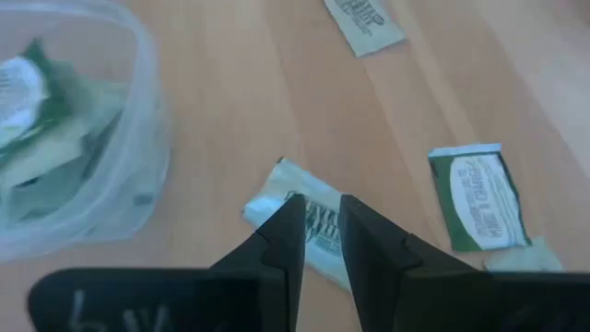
How far is the packet near x=476, y=189 from where the fingertips are? Tell me briefly. The packet near x=476, y=189 is 87 mm away.
